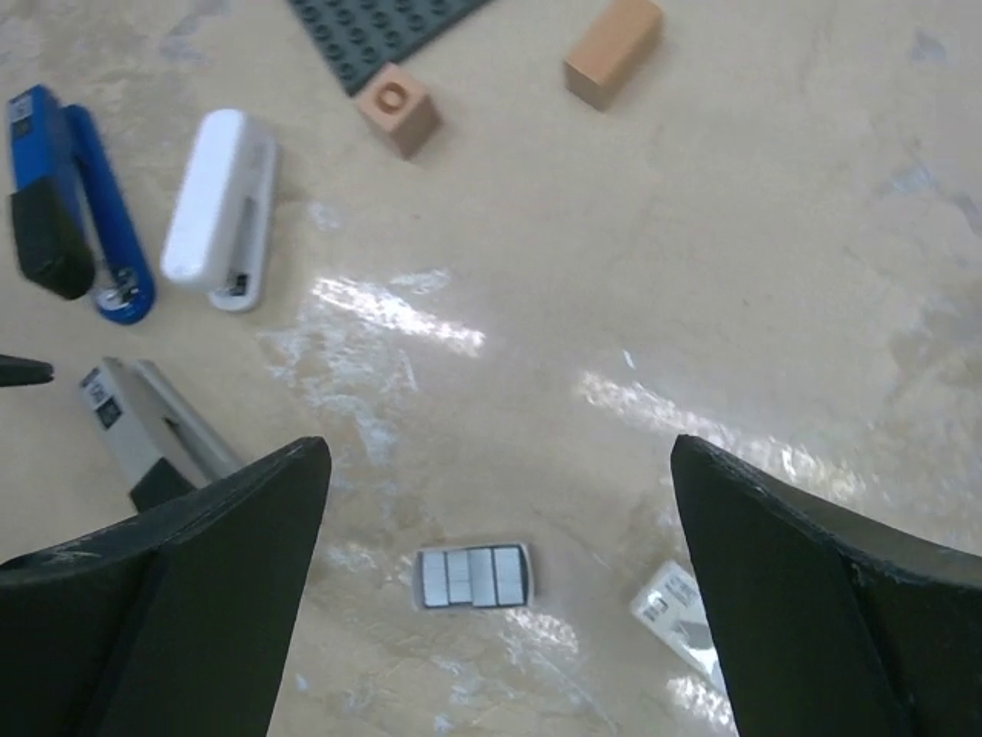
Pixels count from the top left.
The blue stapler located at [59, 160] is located 34 centimeters from the end effector's fingertips.
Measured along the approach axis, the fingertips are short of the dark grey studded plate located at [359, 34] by 29 centimeters.
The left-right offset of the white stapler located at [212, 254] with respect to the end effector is 14 centimeters left.
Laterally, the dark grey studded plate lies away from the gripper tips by 8 centimeters left.
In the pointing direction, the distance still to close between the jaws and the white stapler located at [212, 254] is 16 centimeters.
